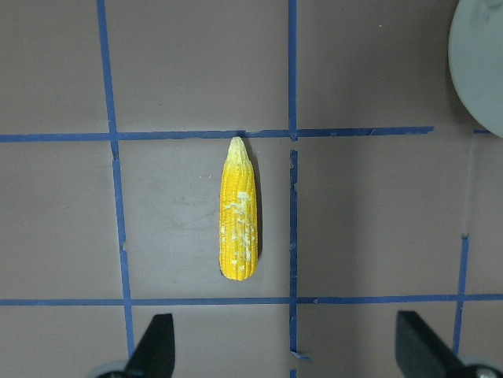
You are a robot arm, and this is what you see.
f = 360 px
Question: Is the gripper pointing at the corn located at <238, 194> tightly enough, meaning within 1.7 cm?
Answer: No

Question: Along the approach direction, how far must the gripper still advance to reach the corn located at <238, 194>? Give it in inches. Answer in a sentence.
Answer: Moving straight along its axis, the tool tip reaches the level of the corn located at <238, 194> after 11.7 in.

